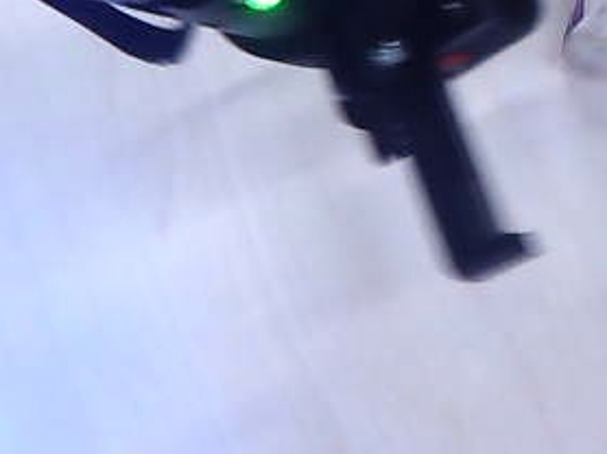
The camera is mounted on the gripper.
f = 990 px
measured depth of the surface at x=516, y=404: 300 mm
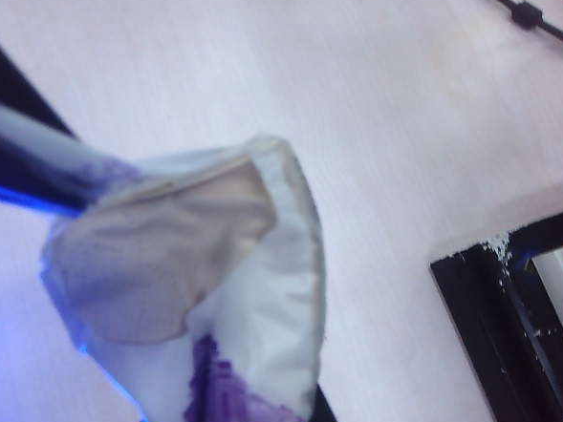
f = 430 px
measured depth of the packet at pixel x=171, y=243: 83 mm
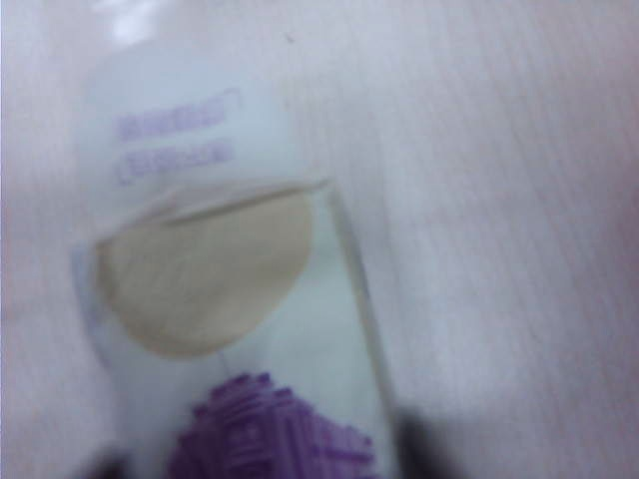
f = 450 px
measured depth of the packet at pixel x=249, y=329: 94 mm
